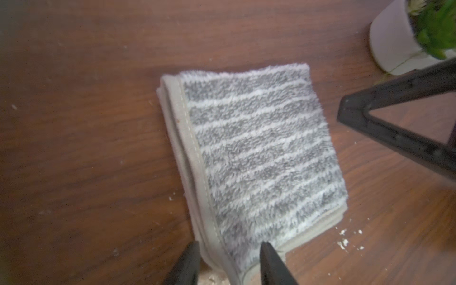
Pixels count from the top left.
<question>How deep is the stacked hems near column 187, row 138 relative to the fingertips, in the gripper's pointing direction?
A: 2.0 inches
B: 1.3 inches</question>
<answer>B</answer>
<question>Left/right offset of the stacked hems near column 187, row 138 with respect to the end effector?
A: left: 1.0 inches
B: right: 1.0 inches</question>
<answer>A</answer>
<question>My hand camera: how far up or down to the stacked hems near column 187, row 138 from my aim?
A: up: 1.8 inches
B: down: 1.8 inches</question>
<answer>A</answer>
